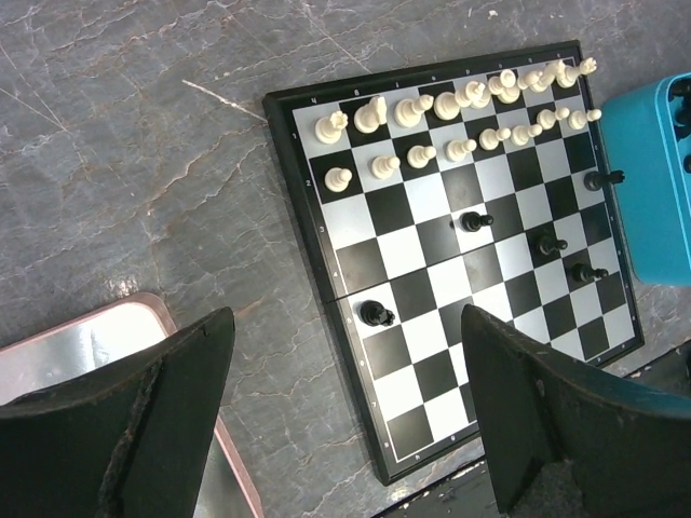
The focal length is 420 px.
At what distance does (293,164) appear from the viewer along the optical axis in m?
0.28

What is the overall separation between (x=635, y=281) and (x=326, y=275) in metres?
0.32

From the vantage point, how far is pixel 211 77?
273 millimetres

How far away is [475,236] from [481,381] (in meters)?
0.21

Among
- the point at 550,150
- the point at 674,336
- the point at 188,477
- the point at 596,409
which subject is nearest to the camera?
the point at 596,409

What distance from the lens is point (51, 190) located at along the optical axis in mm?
243

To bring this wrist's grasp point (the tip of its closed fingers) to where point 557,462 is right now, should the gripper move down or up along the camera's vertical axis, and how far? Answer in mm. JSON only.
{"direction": "down", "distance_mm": 19}

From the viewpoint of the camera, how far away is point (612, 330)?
0.38 meters

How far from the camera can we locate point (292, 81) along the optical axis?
29.1 cm

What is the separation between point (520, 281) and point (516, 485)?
0.26 m

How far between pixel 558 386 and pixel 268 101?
0.25 m

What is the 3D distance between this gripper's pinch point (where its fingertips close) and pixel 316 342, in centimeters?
15.6

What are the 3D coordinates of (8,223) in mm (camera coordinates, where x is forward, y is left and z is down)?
(236, 194, -20)

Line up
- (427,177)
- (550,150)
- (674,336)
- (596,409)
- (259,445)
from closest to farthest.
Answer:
(596,409) < (259,445) < (427,177) < (550,150) < (674,336)

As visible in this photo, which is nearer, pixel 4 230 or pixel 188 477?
pixel 188 477

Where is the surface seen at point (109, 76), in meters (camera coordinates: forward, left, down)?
(0.253, 0.147, -0.111)

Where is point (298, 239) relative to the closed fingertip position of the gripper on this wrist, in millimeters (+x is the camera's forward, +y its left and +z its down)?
(144, 35, -34)

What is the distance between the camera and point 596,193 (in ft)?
1.21

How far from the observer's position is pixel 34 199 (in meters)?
0.24

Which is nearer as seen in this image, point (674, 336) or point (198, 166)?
point (198, 166)

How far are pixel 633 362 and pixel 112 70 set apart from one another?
0.50m

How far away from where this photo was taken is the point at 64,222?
24.6cm

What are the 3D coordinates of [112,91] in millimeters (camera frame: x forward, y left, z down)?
(254, 145, -102)

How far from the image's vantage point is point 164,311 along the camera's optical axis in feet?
0.82

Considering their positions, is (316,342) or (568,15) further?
(568,15)

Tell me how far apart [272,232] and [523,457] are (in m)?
0.22

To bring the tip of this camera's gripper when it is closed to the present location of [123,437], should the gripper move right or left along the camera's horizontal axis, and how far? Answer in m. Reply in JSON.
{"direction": "left", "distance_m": 0.040}
